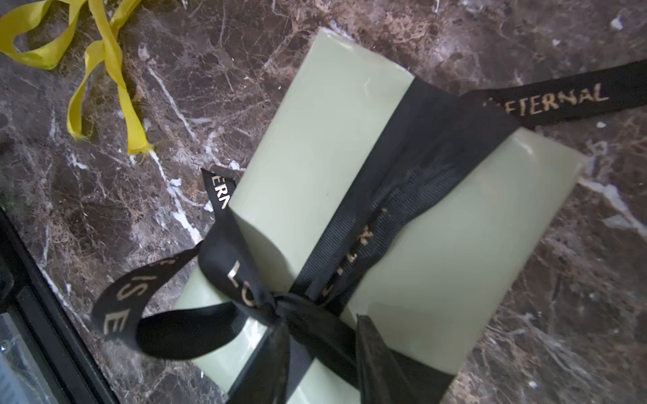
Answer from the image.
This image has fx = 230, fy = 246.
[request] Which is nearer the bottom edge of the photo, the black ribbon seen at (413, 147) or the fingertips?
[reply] the fingertips
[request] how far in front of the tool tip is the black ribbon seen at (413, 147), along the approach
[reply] 3cm
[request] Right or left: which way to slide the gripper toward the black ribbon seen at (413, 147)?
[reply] right
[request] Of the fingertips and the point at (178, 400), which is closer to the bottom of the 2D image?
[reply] the point at (178, 400)
